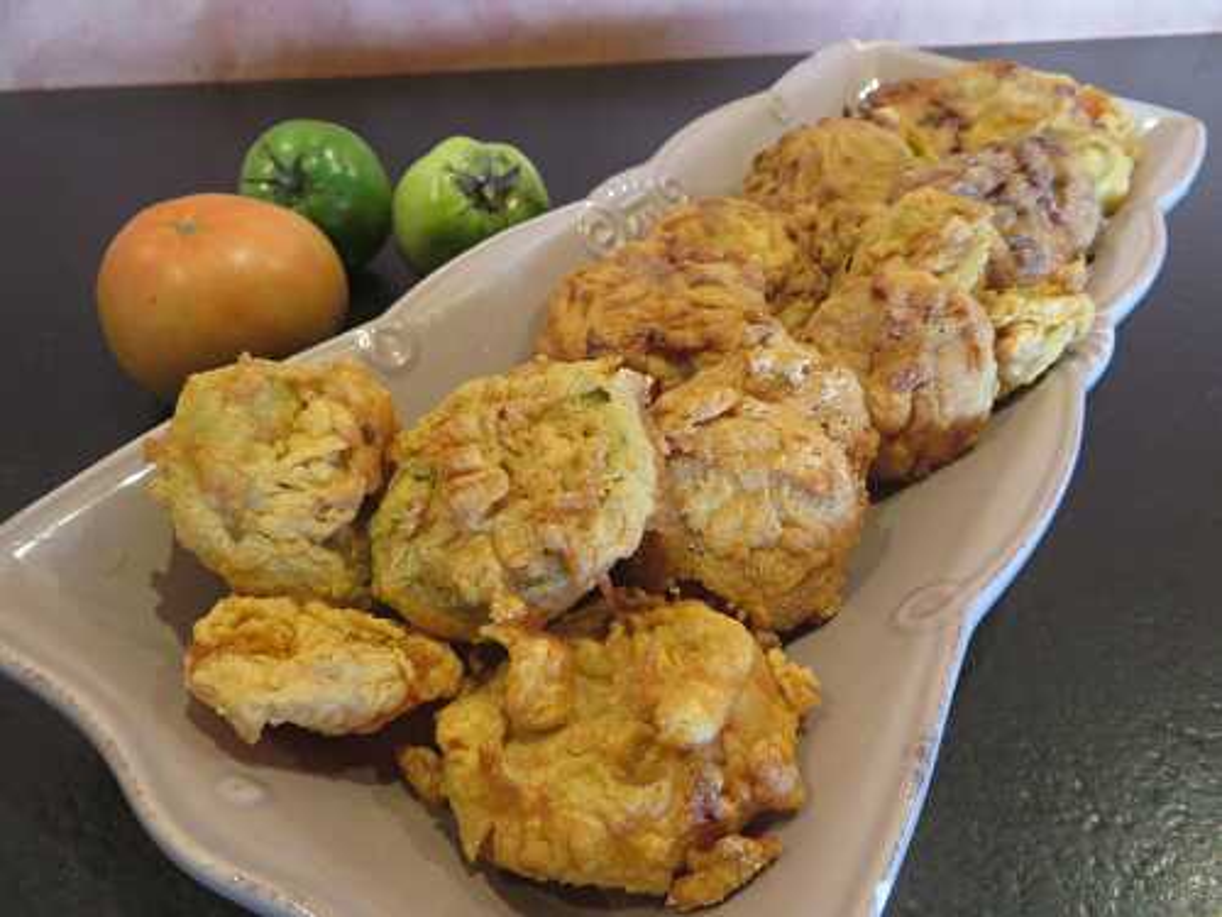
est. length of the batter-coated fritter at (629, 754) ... 8.9 centimeters
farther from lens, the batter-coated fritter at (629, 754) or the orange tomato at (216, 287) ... the orange tomato
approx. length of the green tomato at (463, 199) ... 5.1 centimeters
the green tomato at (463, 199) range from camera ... 56.6 centimeters
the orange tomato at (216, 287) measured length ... 7.1 centimeters
